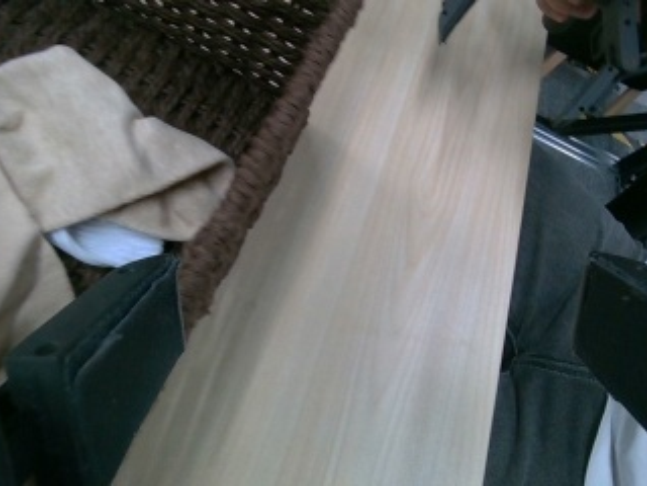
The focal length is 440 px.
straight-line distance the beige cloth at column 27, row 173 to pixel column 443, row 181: 23.6 cm
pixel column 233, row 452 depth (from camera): 20.2 cm
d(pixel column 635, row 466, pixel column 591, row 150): 130.9 cm
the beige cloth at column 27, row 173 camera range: 19.8 cm
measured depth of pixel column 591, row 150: 135.5 cm
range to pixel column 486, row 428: 24.3 cm
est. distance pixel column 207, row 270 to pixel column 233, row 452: 12.4 cm
